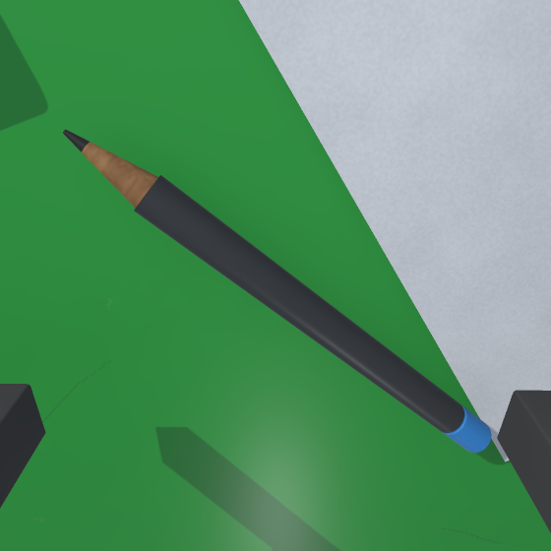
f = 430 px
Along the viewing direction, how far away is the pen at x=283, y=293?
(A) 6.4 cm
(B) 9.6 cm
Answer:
B
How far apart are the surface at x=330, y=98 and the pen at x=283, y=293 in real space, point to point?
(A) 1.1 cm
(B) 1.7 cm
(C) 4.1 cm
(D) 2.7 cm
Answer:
C
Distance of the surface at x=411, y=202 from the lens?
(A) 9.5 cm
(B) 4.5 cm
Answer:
A
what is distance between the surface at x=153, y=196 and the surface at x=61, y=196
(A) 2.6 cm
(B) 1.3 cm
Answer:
A
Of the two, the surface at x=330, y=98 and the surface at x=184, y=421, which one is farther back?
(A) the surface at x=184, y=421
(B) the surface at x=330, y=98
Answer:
A
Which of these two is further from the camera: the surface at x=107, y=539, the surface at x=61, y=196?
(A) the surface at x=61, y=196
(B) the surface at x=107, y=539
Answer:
B
